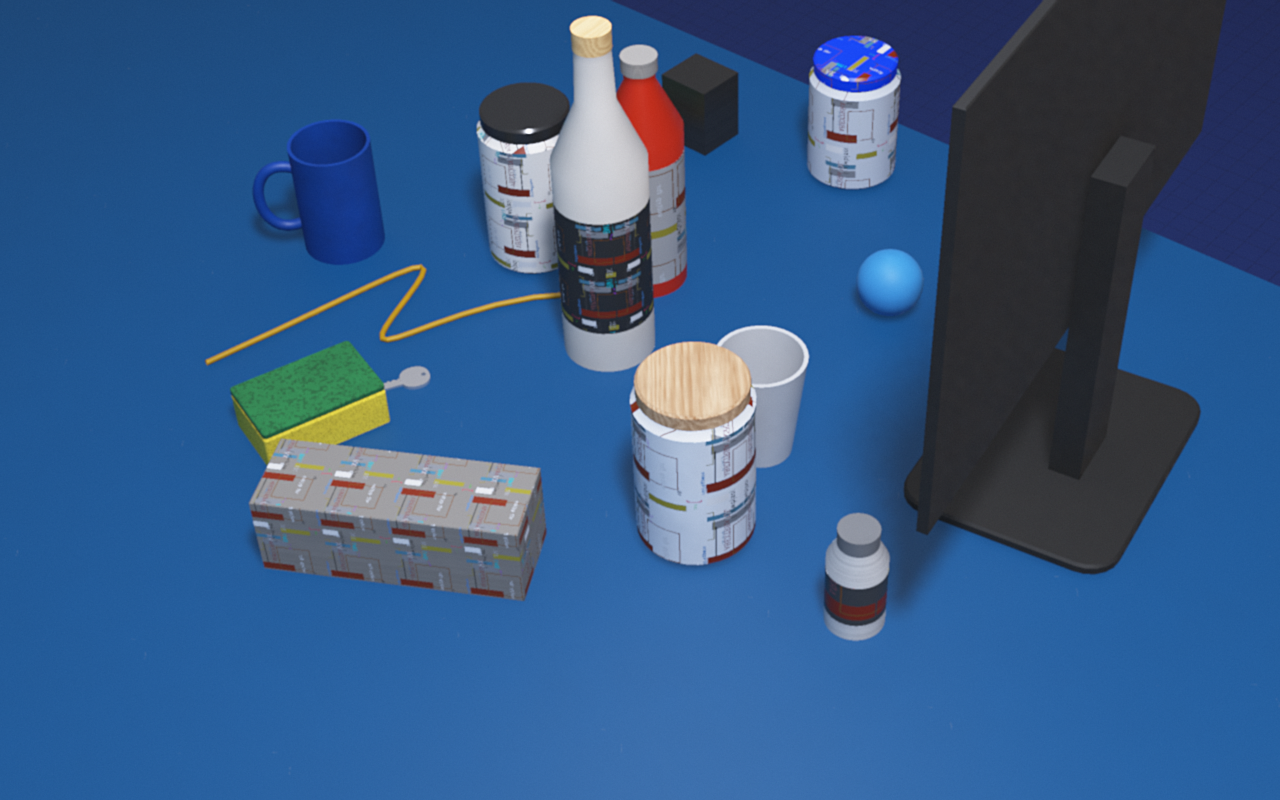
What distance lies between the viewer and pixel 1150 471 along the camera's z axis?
145.3 cm

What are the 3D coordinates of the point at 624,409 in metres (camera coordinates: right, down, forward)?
(-0.012, 0.008, 1.542)

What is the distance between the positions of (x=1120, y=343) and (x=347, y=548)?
0.586m

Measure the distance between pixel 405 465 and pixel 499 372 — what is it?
201 mm

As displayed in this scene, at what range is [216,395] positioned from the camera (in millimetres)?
1573

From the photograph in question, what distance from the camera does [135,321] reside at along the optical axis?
164.8 centimetres

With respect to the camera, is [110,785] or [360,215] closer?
[110,785]

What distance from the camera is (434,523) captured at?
1.356 m

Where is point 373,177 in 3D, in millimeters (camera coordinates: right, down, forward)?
(-232, -194, 1671)

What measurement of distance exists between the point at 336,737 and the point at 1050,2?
2.191 ft

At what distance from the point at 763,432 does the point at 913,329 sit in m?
0.217

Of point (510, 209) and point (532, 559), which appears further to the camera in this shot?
point (510, 209)

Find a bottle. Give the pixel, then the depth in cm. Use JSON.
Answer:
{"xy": [856, 579], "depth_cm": 131.1}

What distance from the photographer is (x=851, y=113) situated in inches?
66.60

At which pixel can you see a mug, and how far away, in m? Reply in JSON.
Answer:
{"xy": [330, 192], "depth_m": 1.645}

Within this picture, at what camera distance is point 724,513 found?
1375 millimetres

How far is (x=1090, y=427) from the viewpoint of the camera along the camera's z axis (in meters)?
1.421

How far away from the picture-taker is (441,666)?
1348mm

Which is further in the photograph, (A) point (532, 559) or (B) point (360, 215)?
(B) point (360, 215)
